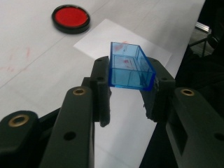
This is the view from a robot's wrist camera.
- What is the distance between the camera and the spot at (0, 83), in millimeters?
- The camera is 202 millimeters from the spot at (0, 83).
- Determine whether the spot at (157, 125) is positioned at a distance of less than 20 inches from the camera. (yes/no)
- yes
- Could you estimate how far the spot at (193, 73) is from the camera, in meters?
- It's about 0.294 meters away.
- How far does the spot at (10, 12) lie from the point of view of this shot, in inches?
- Close to 10.9 inches.
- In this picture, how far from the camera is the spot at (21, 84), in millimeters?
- Maybe 206 millimeters.
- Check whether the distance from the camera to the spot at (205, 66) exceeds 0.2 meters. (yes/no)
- yes
